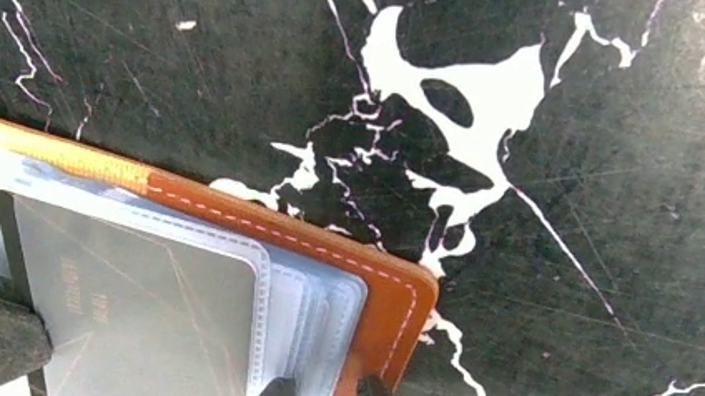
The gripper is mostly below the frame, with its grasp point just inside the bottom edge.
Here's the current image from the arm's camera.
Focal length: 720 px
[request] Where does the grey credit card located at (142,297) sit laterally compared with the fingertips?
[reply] Left 3.6 cm.
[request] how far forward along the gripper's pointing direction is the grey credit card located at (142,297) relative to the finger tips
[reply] 1.3 cm.
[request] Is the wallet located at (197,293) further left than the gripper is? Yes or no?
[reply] Yes.
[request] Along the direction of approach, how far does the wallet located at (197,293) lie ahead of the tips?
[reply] 1.0 cm.
